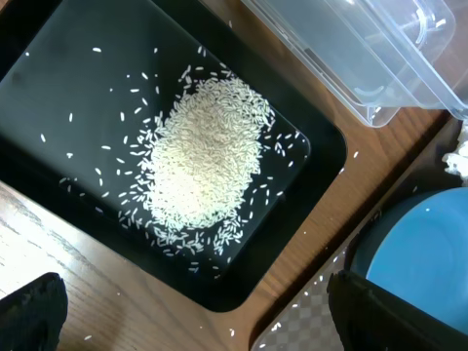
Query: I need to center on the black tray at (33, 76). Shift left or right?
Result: left
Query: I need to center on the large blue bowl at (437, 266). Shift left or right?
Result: right
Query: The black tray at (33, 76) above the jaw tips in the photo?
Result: yes
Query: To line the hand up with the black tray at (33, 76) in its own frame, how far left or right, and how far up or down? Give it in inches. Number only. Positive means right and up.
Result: (-4.9, 1.4)
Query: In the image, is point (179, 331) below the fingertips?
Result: yes
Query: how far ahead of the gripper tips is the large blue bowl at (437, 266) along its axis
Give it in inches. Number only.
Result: 7.9
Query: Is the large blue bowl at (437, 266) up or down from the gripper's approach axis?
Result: down
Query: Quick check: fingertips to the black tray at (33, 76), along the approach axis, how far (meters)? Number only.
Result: 0.183
